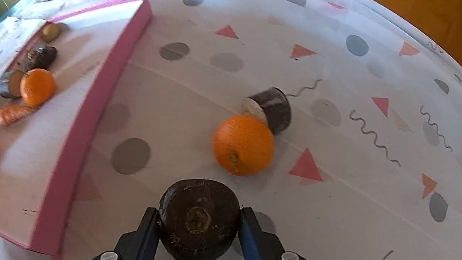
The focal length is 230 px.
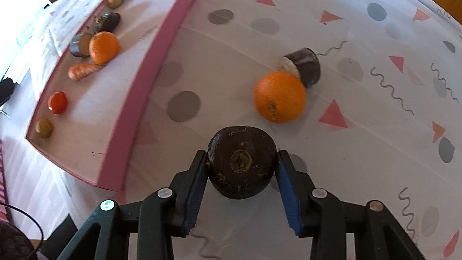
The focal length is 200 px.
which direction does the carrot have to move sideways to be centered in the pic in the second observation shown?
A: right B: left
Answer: A
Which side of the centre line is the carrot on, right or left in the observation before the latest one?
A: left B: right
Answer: A
